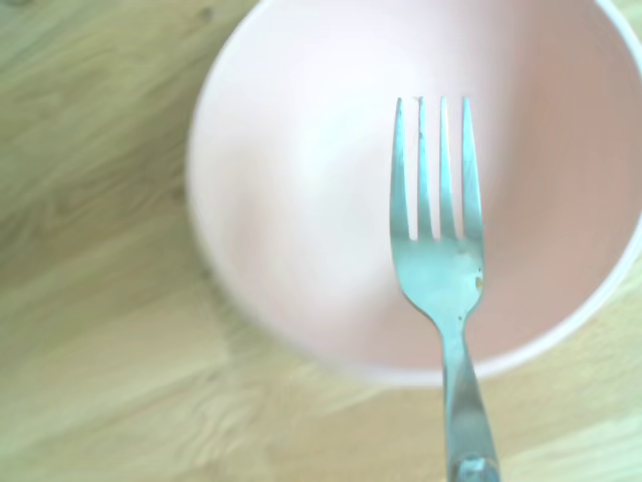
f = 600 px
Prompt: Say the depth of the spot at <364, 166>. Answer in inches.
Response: ~13.6in

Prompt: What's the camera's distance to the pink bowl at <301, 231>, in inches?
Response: ~13.1in

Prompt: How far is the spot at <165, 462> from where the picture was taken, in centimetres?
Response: ~35.2cm

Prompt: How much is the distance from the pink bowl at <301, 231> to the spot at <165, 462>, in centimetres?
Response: ~15.7cm

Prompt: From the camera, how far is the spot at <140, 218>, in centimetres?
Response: ~38.6cm

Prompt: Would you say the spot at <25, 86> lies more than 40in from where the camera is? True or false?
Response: false

